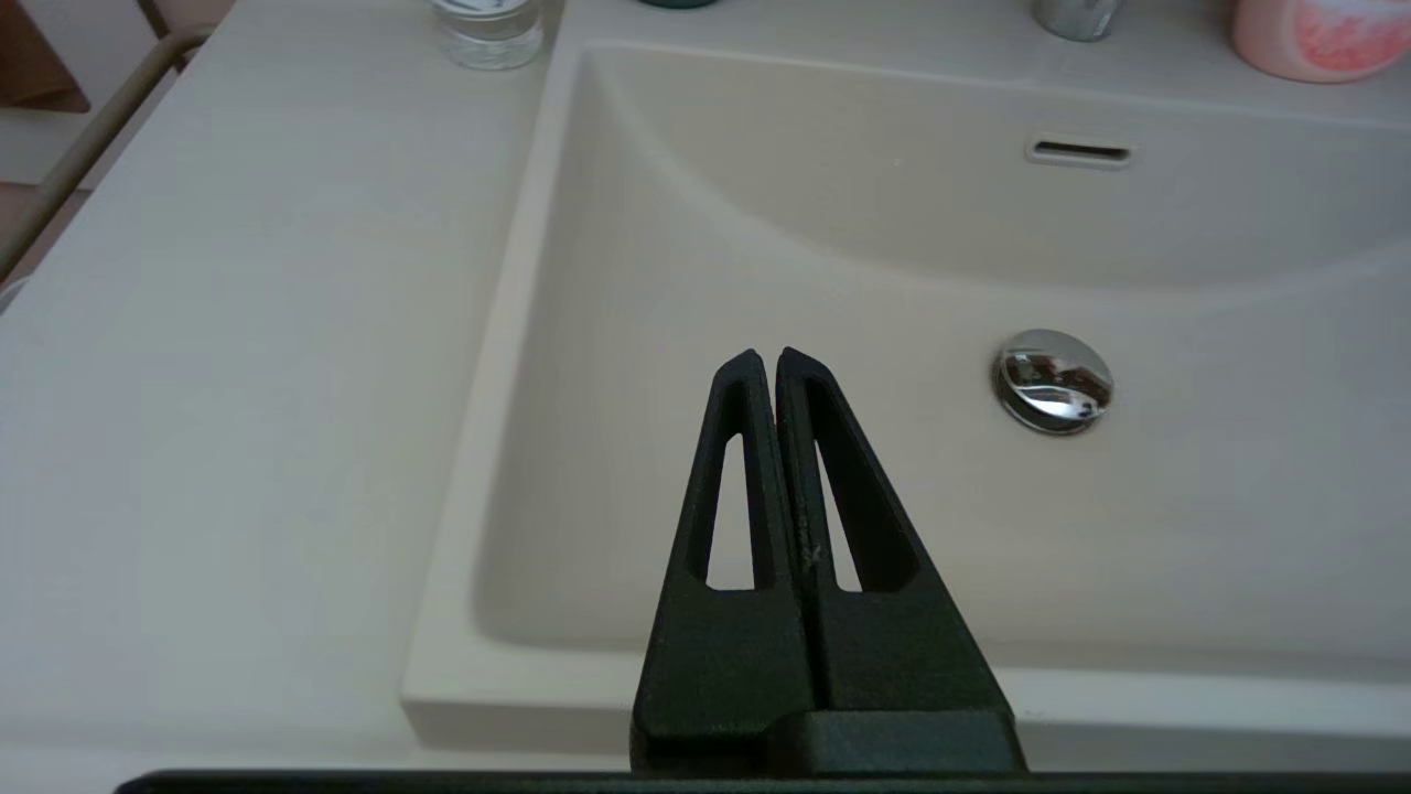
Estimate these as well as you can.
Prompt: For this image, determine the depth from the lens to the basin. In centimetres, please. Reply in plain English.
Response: The basin has a depth from the camera of 45.2 cm.

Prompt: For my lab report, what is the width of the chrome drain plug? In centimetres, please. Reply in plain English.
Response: Width-wise, the chrome drain plug comes in at 6.7 cm.

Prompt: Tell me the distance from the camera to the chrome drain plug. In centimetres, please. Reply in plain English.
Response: Looking through the camera, the chrome drain plug is about 42.4 cm away.

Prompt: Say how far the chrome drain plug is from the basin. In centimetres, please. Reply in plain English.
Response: Measured in 3D, the distance from the chrome drain plug to the basin is 18.4 cm.

